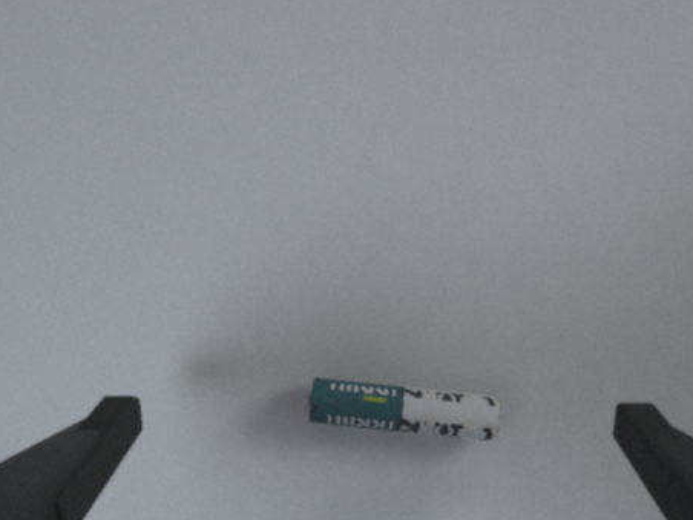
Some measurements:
Tell me the distance from the camera to the surface at (653, 164). A rough figure will do. -> About 167 millimetres
Need depth of the surface at (546, 465) from the camera. A rough figure will do. -> About 161 millimetres
Between the battery at (403, 410) and the surface at (417, 66), what's the distance? A rough figure will do. -> About 86 millimetres
Let me know the depth of the battery at (403, 410). A rough figure will do. -> About 152 millimetres
What distance is the surface at (448, 378) from the camera at? A rough figure will do. -> About 163 millimetres
Tell me the distance from the viewpoint to the surface at (512, 187). A rough figure will do. -> About 167 millimetres
Is the surface at (362, 169) more than 70 millimetres from where the picture was taken? (yes/no) -> Yes
